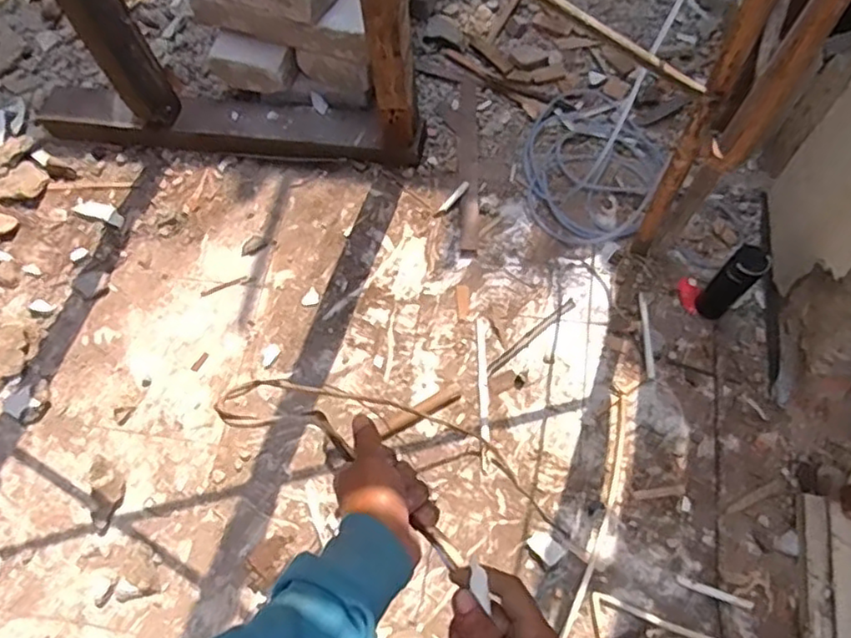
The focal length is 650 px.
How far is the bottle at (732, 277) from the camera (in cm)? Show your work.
Edge pixels: (764, 250), (699, 315)
Actual size ≈ 19.5 cm
Size in the image = √((764 − 699)² + (315 − 250)²) = 92 px
Depth = focal length × actual size / size in the image = 650 × 19.5 / 92 = 137.8 cm
